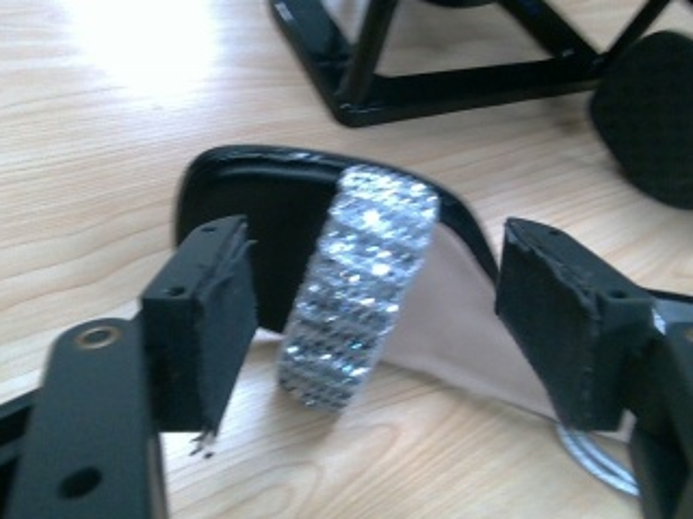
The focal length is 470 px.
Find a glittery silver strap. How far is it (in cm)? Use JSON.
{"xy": [367, 260], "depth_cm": 13.3}
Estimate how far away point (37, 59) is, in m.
0.262
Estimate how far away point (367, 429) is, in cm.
20.1
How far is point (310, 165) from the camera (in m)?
0.143
